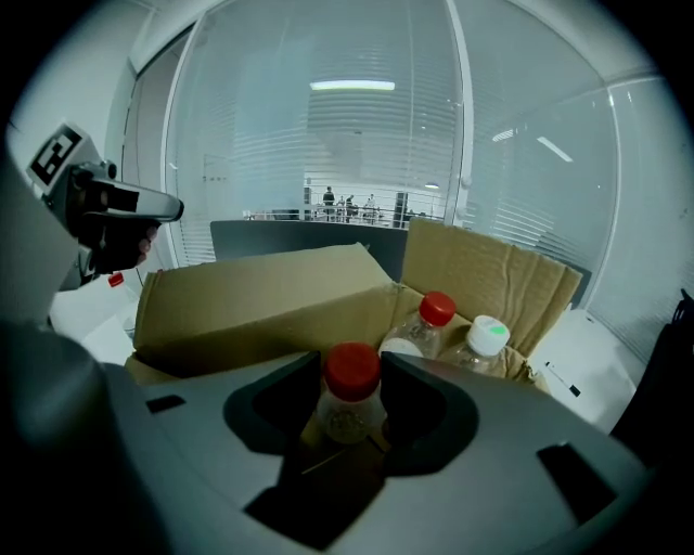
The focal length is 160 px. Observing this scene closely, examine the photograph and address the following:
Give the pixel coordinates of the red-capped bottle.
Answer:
(349, 416)

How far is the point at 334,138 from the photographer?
0.432 m

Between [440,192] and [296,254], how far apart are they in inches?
19.56

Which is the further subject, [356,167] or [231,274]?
[356,167]

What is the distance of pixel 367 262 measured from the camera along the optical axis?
0.242 m

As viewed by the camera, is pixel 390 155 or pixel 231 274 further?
pixel 390 155

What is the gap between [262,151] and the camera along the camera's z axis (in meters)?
0.467

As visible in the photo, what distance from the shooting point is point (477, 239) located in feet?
0.408

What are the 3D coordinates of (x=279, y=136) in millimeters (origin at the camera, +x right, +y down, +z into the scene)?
(-237, -480, 442)

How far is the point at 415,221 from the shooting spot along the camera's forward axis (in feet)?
0.563

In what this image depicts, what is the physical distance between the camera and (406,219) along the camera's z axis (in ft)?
1.647

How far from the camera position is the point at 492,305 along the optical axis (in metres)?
0.125

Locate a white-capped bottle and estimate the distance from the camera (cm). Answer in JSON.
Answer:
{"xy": [484, 345], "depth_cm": 10.2}

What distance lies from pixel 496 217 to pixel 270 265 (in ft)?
2.163

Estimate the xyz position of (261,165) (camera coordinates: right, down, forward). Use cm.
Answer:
(-31.0, -39.7, 48.9)

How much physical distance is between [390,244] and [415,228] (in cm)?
31.7

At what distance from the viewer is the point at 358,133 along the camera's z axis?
0.416 metres

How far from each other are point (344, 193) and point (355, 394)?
53.7 cm
